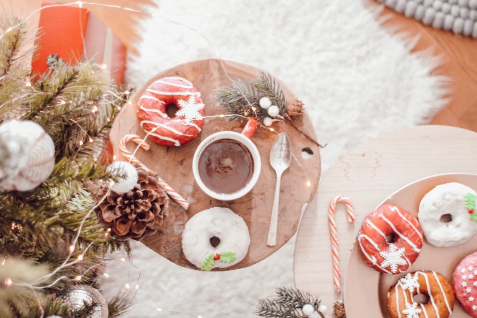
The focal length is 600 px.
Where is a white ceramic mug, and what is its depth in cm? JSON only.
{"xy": [242, 141], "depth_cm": 83.1}
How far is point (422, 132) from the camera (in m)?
0.89
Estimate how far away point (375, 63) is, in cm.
114.8
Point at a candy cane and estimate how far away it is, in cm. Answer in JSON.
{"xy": [335, 235], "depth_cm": 87.1}
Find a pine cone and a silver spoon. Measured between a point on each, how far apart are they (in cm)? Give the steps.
Pine cone: at (135, 207), depth: about 79.0 cm
Silver spoon: at (279, 167), depth: about 86.1 cm
Offset in the image plane: about 20.1 cm
Depth offset = 86.1 - 79.0 = 7.1 cm
Straight-line distance = sqrt(offset in the image plane^2 + depth offset^2) = sqrt(20.1^2 + 7.1^2) = 21.3 cm
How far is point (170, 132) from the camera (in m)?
0.84
